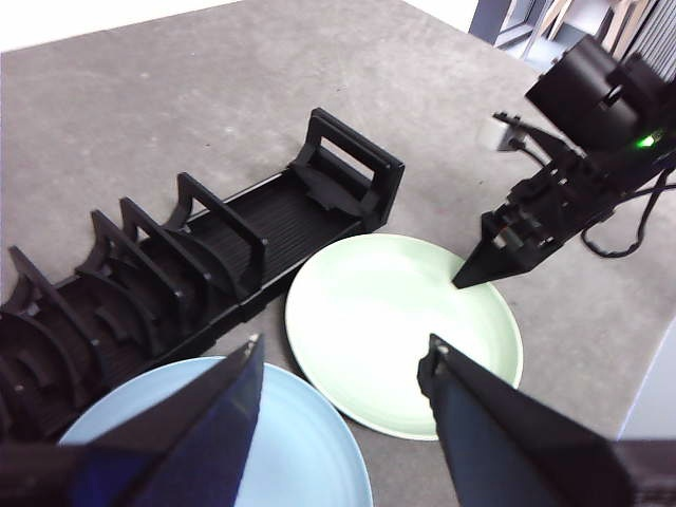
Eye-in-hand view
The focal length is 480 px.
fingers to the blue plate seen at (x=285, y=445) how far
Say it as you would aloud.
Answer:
Two hundred thirty-two millimetres.
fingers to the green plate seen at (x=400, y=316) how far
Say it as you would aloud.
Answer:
Three hundred five millimetres.
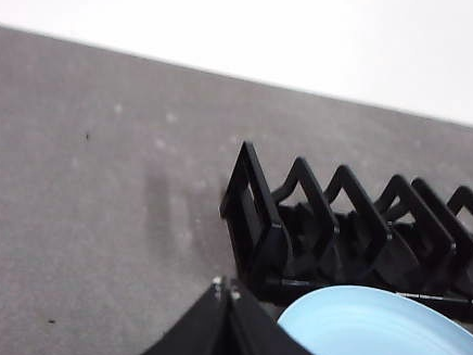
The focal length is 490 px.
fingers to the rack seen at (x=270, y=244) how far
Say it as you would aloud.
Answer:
Two hundred nineteen millimetres.
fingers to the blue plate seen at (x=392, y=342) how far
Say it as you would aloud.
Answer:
Two hundred ninety-eight millimetres.
